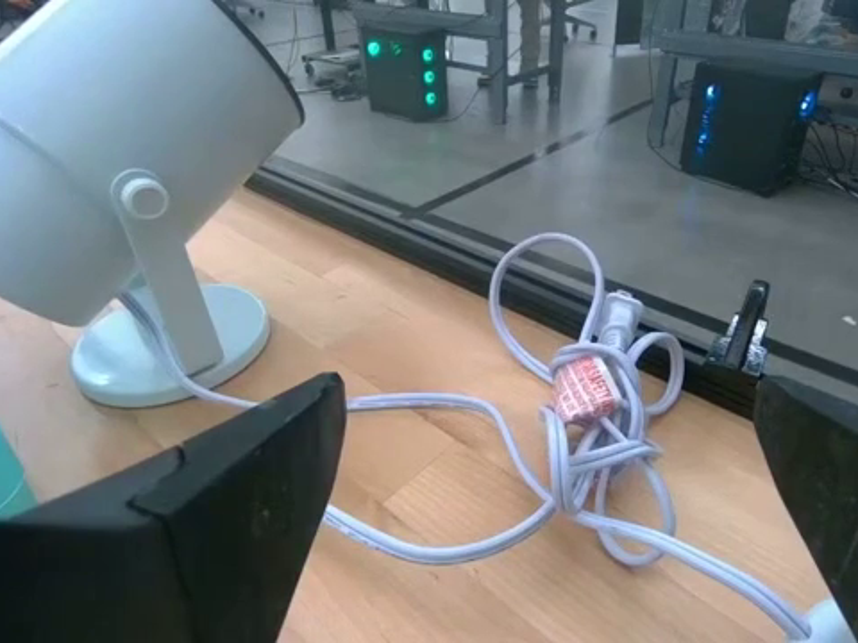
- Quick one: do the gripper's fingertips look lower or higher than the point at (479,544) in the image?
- Higher.
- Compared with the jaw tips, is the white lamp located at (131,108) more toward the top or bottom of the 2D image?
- Top.
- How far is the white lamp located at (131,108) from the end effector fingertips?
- About 23.4 cm.
